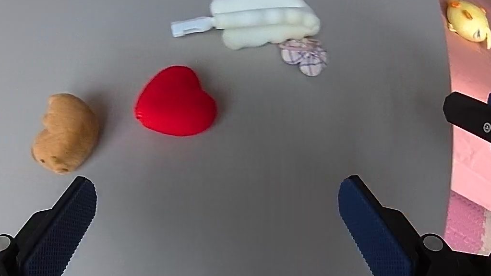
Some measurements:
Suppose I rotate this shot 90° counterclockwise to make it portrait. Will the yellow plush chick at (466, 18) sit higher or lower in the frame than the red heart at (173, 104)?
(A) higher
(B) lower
A

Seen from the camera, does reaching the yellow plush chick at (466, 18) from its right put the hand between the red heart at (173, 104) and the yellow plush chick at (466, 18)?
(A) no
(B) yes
A

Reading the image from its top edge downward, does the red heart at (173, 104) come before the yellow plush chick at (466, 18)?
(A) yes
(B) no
B

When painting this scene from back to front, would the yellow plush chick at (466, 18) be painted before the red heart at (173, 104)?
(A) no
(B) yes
B

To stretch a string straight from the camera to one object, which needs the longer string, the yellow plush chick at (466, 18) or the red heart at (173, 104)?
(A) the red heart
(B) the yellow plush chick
B

